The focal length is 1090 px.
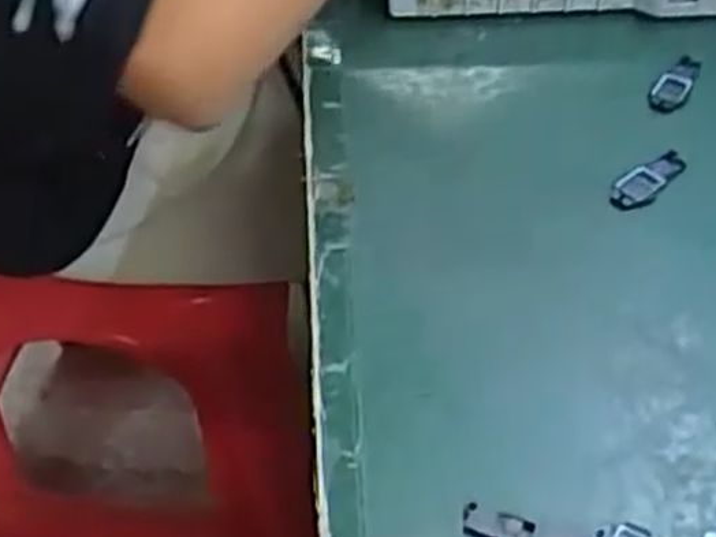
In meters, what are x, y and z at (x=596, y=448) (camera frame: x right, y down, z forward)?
(0.079, 0.060, 0.358)

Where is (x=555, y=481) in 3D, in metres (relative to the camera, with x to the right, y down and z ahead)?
(0.064, 0.069, 0.350)

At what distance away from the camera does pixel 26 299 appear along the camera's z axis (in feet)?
2.71

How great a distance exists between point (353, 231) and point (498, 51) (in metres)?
0.13

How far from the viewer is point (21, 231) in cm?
76.7

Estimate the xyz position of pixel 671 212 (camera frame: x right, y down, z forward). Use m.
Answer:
(0.126, -0.022, 0.430)

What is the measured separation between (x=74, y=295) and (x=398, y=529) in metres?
0.52

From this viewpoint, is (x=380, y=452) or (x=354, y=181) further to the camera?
(x=354, y=181)

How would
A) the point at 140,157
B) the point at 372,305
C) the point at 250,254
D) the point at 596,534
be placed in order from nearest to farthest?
1. the point at 596,534
2. the point at 372,305
3. the point at 140,157
4. the point at 250,254

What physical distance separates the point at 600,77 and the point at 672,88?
3.3 cm

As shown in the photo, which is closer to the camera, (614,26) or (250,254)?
(614,26)

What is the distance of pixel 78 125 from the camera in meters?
0.66

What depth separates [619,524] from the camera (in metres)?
0.34

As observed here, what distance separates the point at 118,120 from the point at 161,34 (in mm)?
204

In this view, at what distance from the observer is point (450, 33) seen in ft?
1.68

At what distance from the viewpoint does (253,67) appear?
1.574 ft

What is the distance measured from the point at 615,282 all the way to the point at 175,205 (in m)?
0.40

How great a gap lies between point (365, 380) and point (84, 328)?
513 millimetres

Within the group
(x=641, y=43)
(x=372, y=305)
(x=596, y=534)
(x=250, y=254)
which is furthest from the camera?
(x=250, y=254)

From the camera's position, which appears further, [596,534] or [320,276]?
[320,276]

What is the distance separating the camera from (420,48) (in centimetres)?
50.7

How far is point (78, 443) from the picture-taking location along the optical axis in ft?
4.07

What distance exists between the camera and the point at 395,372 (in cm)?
38.5
